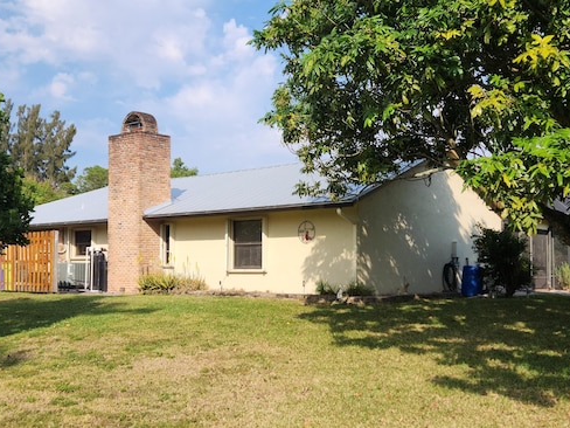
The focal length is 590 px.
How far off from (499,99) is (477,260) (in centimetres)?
1226

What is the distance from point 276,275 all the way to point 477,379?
33.2 ft

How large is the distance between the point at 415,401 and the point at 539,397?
1375 mm

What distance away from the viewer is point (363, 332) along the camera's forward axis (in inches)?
420

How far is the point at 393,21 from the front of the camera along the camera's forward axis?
831cm

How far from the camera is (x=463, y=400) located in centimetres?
632

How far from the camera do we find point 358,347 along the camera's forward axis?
920 cm

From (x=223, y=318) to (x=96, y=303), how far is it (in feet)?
16.7

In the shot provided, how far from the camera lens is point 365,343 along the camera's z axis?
9.61 metres

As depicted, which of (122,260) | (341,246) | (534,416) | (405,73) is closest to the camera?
(534,416)

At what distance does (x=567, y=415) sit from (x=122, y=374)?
5.06m

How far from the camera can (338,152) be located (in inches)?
457

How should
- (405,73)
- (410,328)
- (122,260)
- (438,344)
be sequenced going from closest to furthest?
(405,73), (438,344), (410,328), (122,260)

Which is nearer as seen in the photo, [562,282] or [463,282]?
[463,282]

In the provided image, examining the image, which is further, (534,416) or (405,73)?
(405,73)

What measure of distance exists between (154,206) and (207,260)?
2.97m

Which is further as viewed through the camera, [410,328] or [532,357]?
[410,328]

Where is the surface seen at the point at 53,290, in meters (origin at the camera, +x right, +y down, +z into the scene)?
(-8.09, 2.67, 20.45)

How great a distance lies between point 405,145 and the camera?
36.0 ft

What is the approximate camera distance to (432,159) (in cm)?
1078

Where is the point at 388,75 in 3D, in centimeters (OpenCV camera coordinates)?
(130, -174, 749)

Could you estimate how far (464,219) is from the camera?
1967cm

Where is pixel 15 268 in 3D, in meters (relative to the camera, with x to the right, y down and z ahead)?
(-10.07, 2.03, 21.89)
